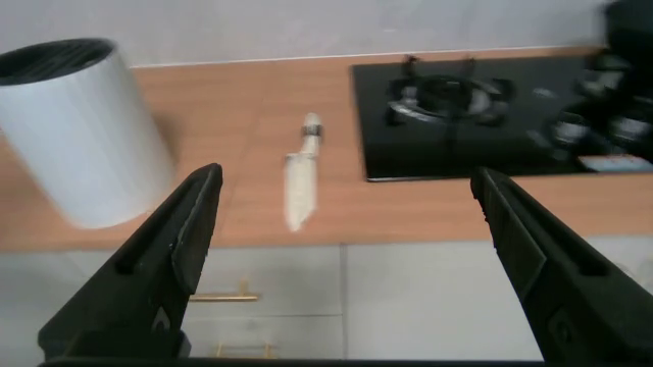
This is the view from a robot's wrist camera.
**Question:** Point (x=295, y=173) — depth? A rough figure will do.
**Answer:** 17 inches

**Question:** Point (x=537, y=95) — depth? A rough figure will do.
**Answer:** 23 inches

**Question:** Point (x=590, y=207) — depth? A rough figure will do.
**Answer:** 16 inches

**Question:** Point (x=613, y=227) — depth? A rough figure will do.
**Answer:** 15 inches

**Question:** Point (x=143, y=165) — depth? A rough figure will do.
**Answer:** 17 inches

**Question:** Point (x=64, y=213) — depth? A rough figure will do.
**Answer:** 16 inches

